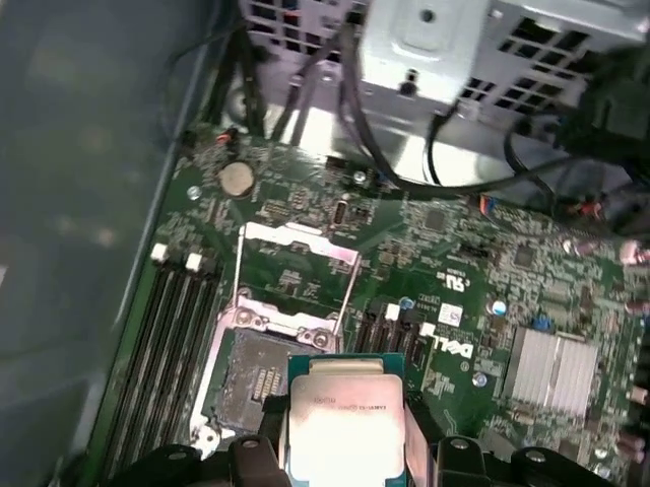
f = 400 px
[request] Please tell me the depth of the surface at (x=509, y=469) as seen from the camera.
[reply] 106 millimetres
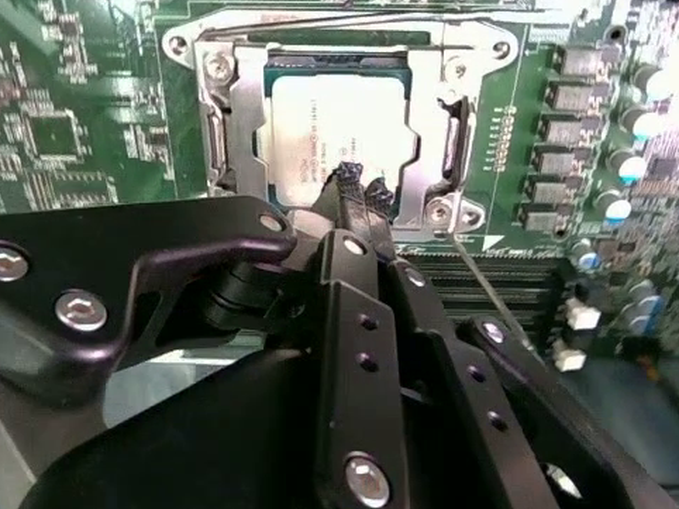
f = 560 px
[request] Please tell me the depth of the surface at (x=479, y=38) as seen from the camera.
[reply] 160 millimetres
